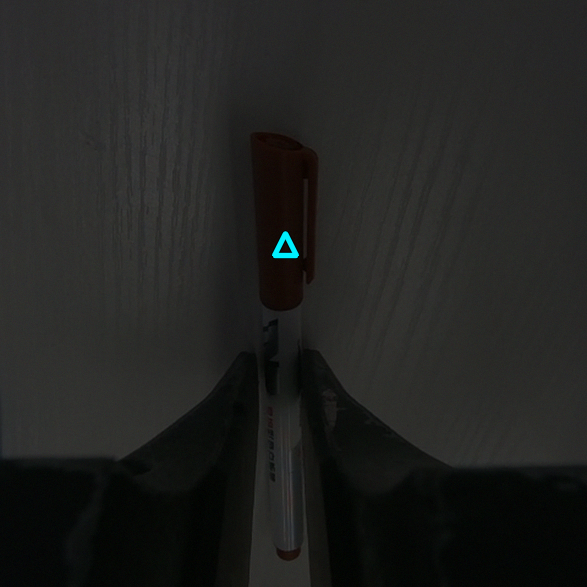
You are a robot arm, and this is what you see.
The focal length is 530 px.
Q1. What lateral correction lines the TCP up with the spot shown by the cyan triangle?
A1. 0.2 cm right.

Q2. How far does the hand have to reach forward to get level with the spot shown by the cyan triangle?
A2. Approx. 0.9 cm.

